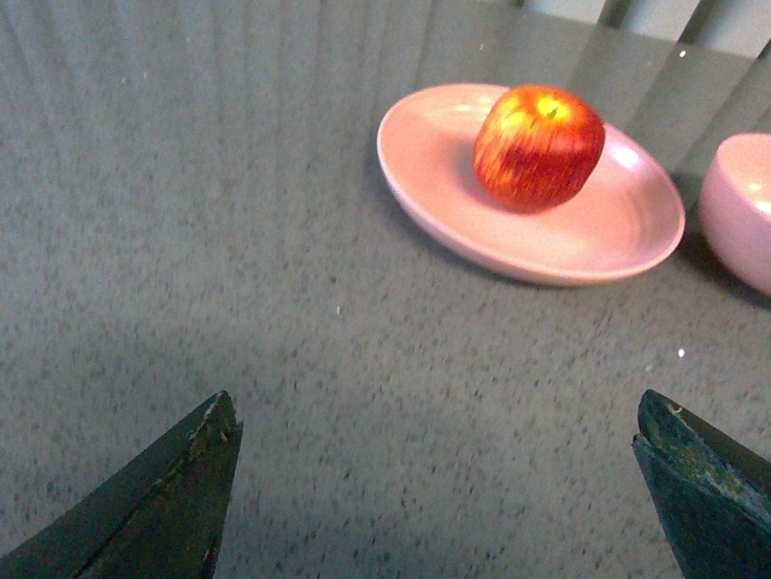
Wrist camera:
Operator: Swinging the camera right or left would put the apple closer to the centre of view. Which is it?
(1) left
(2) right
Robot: 2
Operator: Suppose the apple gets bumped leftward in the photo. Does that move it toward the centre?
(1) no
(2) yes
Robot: 2
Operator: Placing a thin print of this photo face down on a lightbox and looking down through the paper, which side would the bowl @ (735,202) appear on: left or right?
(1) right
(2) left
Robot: 2
